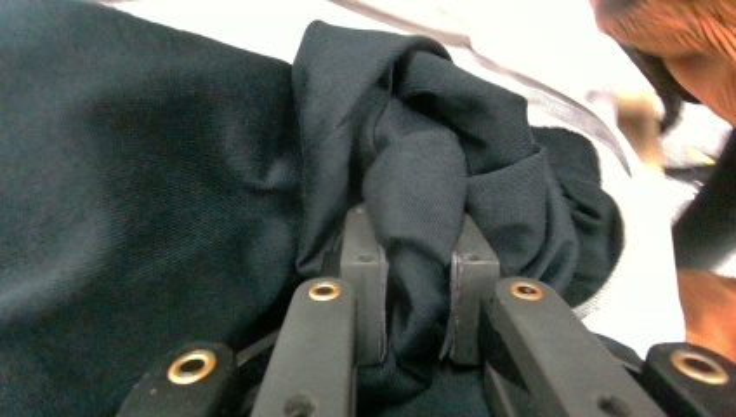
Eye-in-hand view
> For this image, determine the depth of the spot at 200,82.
83 mm
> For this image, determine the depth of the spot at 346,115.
87 mm
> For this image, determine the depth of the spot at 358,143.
89 mm
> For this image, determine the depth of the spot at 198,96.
82 mm
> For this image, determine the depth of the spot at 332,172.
87 mm
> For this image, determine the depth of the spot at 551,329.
63 mm
